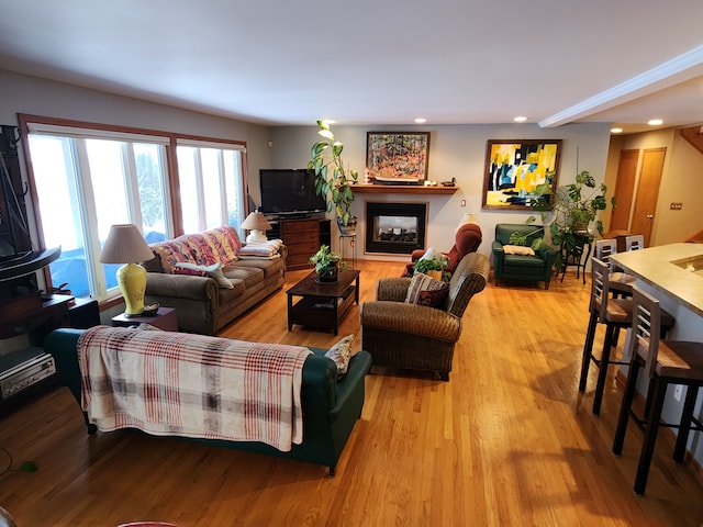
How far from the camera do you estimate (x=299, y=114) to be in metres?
5.38

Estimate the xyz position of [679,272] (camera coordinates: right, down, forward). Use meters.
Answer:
(2.03, 0.06, 2.42)

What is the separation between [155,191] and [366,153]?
11.6 ft

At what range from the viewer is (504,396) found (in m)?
2.95

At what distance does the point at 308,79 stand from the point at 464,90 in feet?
4.72

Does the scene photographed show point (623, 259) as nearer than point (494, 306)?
Yes

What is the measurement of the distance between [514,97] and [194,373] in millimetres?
3791

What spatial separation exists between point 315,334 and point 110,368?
86.7 inches

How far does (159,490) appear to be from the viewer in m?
2.06

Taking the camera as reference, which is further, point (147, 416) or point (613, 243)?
point (613, 243)

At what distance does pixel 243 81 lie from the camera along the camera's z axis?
330 cm

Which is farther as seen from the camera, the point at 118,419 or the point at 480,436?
the point at 480,436

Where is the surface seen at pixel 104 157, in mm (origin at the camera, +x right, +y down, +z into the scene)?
(-2495, -1073, 3959)

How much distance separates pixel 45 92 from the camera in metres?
3.26

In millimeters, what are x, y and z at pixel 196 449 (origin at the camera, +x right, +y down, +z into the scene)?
(-940, 1126, 2367)

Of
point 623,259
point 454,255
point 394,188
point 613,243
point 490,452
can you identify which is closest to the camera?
point 490,452

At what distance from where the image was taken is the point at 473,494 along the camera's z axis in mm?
2059

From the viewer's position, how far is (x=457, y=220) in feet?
22.1

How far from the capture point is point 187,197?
5223 mm

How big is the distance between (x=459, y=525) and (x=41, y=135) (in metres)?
4.15

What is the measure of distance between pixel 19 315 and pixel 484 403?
3347mm

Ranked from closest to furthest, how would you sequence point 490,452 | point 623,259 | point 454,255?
point 490,452 → point 623,259 → point 454,255

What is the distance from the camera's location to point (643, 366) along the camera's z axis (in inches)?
82.9
